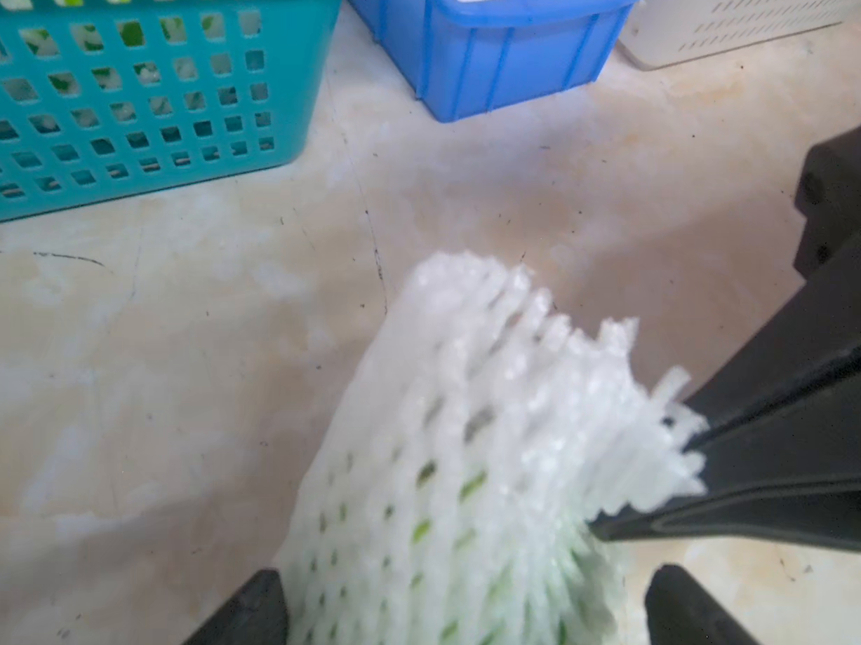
**Question:** how much to nudge the hand left or right for the teal basket at (31, 61)
Roughly is fine.
**Answer:** left: 11 cm

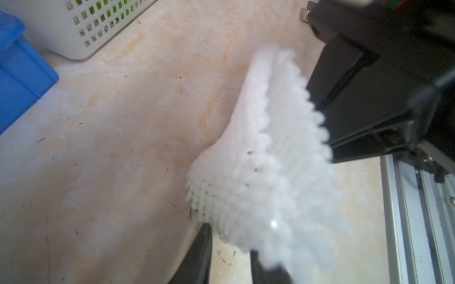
**Question:** how much to nudge the hand left or right for the white basket at (71, 26)
Roughly is fine.
**Answer:** left: 16 cm

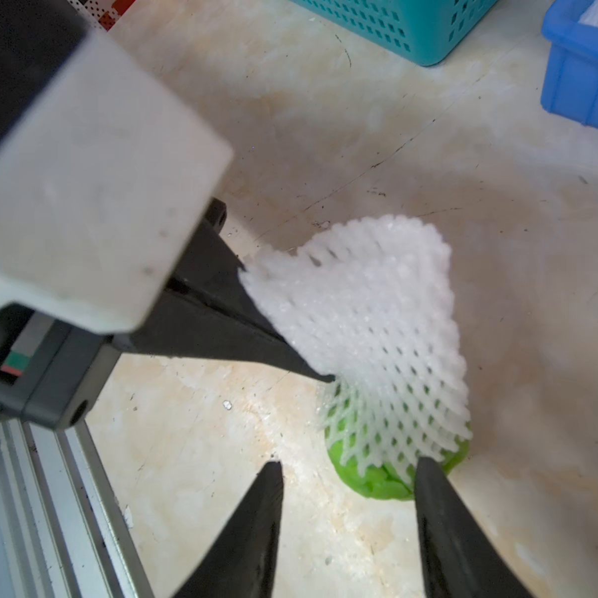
**Question:** how much to nudge the hand left or right for the teal basket at (419, 28)
Roughly is fine.
**Answer:** right: 5 cm

